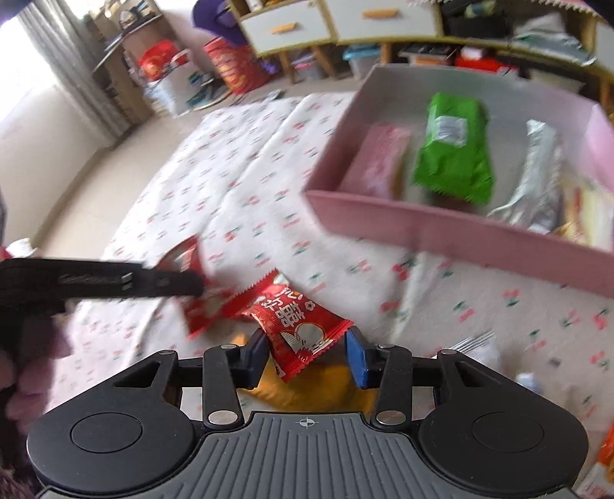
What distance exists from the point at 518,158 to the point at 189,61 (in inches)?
69.61

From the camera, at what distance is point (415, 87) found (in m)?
0.248

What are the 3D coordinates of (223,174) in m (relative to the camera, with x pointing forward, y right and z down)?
(0.309, -0.098, -0.104)

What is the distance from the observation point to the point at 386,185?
0.596 ft

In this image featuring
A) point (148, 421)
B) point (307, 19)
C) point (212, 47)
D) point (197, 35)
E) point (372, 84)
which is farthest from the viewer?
point (197, 35)

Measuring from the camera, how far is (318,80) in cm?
107.5

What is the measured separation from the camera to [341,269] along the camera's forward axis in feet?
0.639

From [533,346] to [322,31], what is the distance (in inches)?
44.80

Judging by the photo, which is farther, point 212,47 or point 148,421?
point 212,47

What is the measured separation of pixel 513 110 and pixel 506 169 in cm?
9.4

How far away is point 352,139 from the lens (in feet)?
0.720

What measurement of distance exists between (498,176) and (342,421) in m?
0.226

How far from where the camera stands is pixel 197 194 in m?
0.314

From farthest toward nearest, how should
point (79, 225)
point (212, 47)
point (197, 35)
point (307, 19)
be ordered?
point (79, 225), point (197, 35), point (212, 47), point (307, 19)

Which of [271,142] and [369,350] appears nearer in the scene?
[369,350]

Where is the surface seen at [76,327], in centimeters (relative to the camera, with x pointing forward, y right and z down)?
(28.6, -31.3, 8.4)

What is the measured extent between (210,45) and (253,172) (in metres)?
1.324

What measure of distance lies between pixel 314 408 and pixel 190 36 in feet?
6.403

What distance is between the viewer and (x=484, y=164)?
0.154m

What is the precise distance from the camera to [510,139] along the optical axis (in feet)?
0.661

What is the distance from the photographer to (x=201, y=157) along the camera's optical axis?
35.9 centimetres

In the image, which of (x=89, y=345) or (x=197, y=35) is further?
(x=197, y=35)

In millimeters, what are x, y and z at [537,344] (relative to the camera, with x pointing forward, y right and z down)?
(126, 138, 48)
